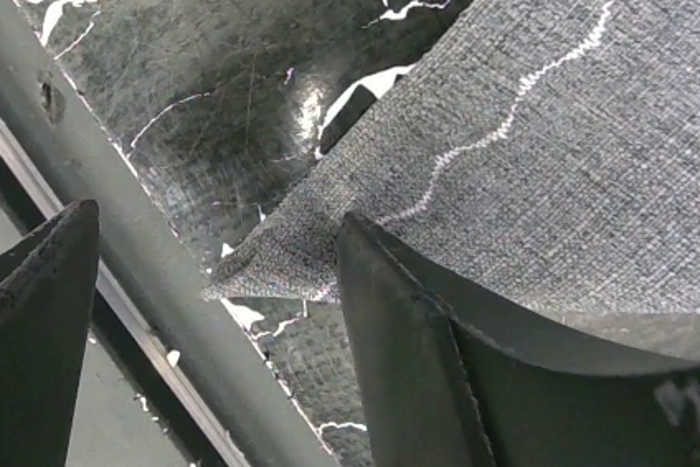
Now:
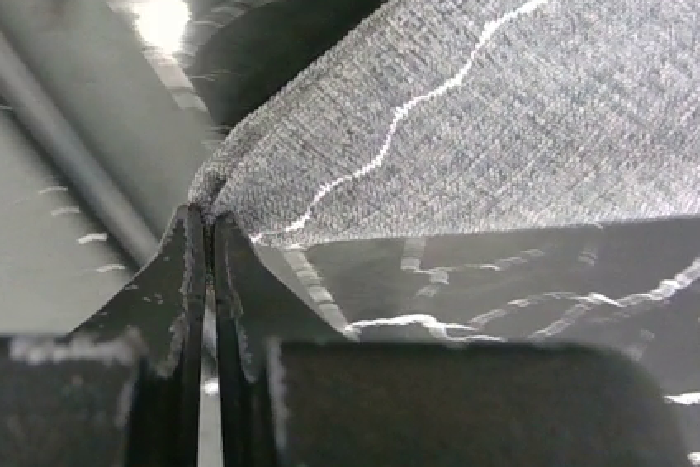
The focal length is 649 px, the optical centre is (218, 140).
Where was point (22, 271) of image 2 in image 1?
hidden
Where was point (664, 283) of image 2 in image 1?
hidden
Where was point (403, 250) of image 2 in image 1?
hidden
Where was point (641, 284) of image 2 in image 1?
hidden
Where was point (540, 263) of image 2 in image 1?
hidden
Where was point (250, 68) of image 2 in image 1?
[204, 164]
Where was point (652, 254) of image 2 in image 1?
hidden
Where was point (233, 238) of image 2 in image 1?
on the gripper
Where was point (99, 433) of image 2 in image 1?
on the gripper
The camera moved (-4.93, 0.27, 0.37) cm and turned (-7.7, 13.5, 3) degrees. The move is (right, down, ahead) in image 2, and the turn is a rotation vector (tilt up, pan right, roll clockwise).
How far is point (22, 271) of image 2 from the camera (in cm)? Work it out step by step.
Same point in image 1: hidden, so can't triangulate
Depth ≈ 18.5 cm
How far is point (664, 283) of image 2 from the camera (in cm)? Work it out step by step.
Same point in image 1: hidden, so can't triangulate
Depth ≈ 17.0 cm
